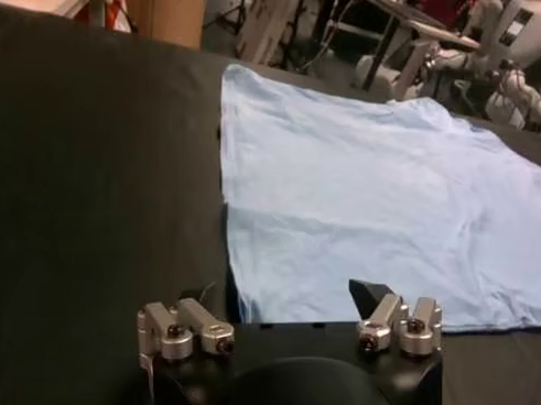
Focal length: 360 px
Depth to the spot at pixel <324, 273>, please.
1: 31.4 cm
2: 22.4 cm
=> 1
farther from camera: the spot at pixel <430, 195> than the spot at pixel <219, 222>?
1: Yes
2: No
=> 1
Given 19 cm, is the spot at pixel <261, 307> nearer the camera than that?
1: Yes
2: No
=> 2
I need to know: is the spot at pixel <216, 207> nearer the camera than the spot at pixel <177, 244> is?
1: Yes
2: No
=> 2
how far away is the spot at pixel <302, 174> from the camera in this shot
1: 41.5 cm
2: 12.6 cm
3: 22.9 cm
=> 1
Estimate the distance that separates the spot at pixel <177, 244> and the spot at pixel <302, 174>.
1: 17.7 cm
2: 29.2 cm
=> 1
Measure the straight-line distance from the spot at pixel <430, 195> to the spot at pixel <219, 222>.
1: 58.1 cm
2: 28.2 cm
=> 2
